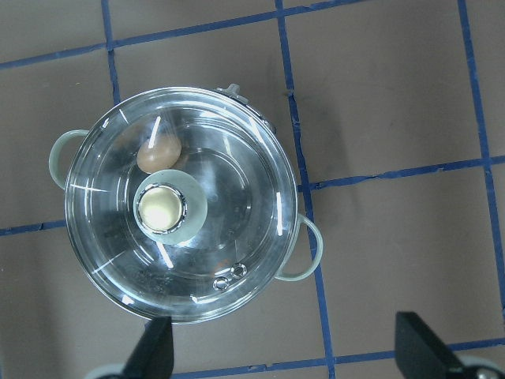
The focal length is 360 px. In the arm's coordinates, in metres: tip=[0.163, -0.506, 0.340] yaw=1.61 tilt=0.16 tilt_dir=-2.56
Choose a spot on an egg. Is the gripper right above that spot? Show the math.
Egg: pixel (158, 154)
Spot straight below the gripper: (284, 258)
Error right in the picture ≈ -0.146 m
Error up in the picture ≈ 0.114 m
Picture right, in the arm's axes = (cos(yaw), sin(yaw)) = (cos(1.61), sin(1.61)) = (-0.039, 0.999)
Picture up, in the arm's axes = (-sin(yaw), cos(yaw)) = (-0.999, -0.039)
Move = error right × picture right + error up × picture up = -0.146 × (-0.039, 0.999) + 0.114 × (-0.999, -0.039) = (-0.108, -0.150) m
Target = tip + move = (0.163, -0.506) + (-0.108, -0.150) = (0.055, -0.656) m
Length of the move = √((-0.108)² + (-0.150)²) = 0.185 m
Lined up (within 0.02 m)? 0.185 ≥ 0.02, so no
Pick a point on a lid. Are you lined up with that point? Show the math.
Lid: pixel (181, 199)
Spot straight below the gripper: (284, 258)
Error right in the picture ≈ -0.086 m
Error up in the picture ≈ 0.058 m
Picture right, in the arm's axes = (cos(yaw), sin(yaw)) = (cos(1.61), sin(1.61)) = (-0.039, 0.999)
Picture up, in the arm's axes = (-sin(yaw), cos(yaw)) = (-0.999, -0.039)
Move = error right × picture right + error up × picture up = -0.086 × (-0.039, 0.999) + 0.058 × (-0.999, -0.039) = (-0.055, -0.088) m
Target = tip + move = (0.163, -0.506) + (-0.055, -0.088) = (0.108, -0.594) m
Length of the move = √((-0.055)² + (-0.088)²) = 0.104 m
Lined up (within 0.02 m)? 0.104 ≥ 0.02, so no
